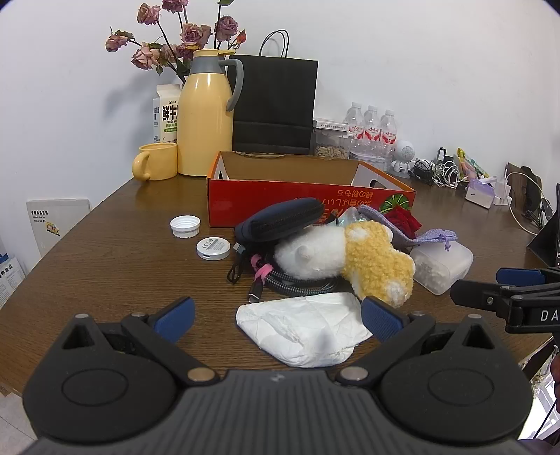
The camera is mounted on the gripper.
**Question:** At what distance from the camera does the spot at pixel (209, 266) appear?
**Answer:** 28.5 cm.

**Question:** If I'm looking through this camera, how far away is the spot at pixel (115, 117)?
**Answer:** 71.2 cm.

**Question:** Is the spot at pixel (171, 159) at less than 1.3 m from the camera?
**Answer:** Yes.

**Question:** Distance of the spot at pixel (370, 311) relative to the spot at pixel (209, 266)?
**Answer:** 20.3 cm.

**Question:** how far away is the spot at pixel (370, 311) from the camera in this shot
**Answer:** 12.4 cm.

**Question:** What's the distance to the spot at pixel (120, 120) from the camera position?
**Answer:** 72.2 cm.

